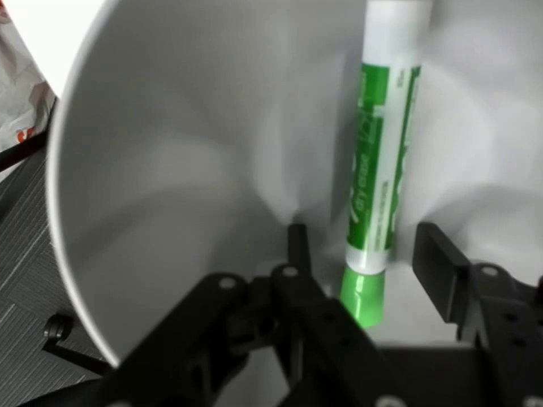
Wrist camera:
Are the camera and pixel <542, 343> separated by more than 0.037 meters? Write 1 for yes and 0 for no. 1
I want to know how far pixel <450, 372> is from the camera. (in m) Somewhere near 0.087 meters.
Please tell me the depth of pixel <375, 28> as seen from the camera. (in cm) Around 11.8 centimeters.
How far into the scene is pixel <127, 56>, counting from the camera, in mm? 95 millimeters.
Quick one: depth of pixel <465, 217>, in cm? 15.8 centimeters.
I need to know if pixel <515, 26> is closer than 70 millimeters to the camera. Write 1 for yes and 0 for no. 0
